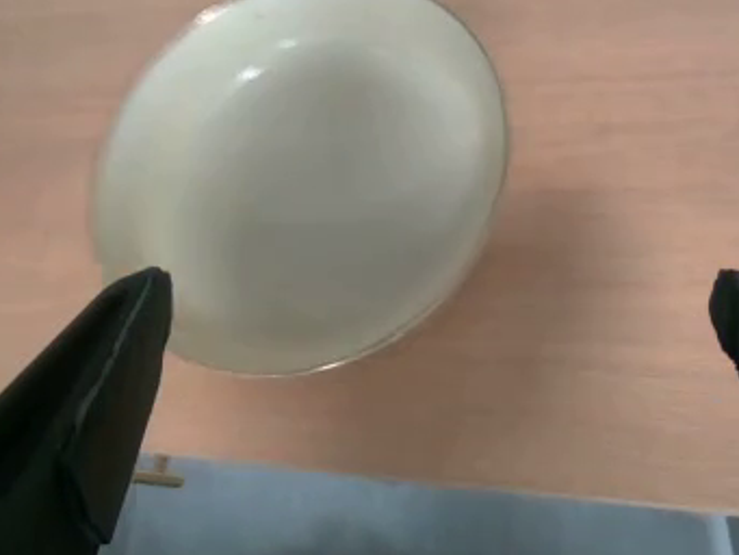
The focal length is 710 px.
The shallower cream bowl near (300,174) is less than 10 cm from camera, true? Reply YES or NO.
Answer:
NO
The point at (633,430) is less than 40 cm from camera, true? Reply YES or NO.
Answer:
YES
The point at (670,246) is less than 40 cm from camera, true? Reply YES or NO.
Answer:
YES
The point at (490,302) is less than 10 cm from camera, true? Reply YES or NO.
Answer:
NO
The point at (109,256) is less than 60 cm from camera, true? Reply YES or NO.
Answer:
YES
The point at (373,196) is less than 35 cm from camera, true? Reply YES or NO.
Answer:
YES
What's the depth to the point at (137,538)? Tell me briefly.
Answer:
It's about 104.4 cm away.
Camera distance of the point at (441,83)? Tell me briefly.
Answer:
About 26.1 cm.
